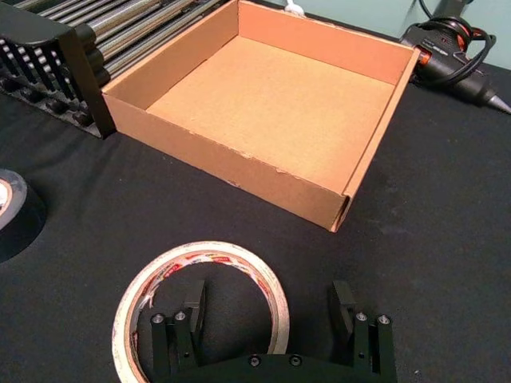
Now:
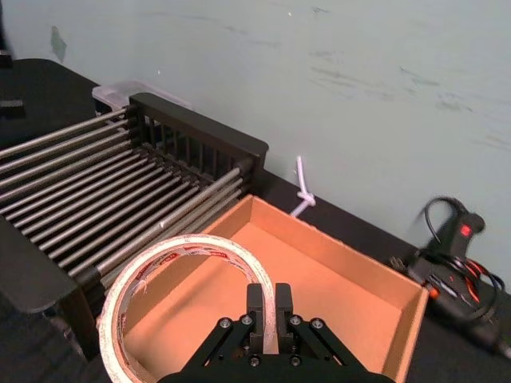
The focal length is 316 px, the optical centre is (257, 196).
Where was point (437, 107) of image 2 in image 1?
out of view
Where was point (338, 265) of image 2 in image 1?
[331, 53]
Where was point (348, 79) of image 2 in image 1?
out of view
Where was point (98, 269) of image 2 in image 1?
[91, 27]
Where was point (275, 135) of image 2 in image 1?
out of view
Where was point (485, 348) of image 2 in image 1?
[473, 102]
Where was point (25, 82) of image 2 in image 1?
out of view
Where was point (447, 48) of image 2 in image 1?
out of view
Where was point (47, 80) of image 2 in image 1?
out of view
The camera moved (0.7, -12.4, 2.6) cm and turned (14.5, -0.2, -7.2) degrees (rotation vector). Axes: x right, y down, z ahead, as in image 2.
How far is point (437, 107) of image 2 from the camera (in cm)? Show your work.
Same point in image 1: out of view, so can't triangulate
Depth ≈ 30.2 cm
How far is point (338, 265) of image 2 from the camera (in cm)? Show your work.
Same point in image 1: (331, 53)
Lens distortion: small
With the camera's turn undone = (331, 53) rotated by (-14.5, 0.2, 7.2) degrees = (338, 150)
Shift in y = 150 - 265 = -115 px
Pixels from centre = 150 - 196 = -46 px
Depth = (focal length * move down - pixels from centre * move ahead) / shift = (316 * (-12.4) - (-46) * 2.6) / (-115) = (-3918.4 - (-119.6)) / (-115) = -3798.8 / (-115) = 33.0 cm
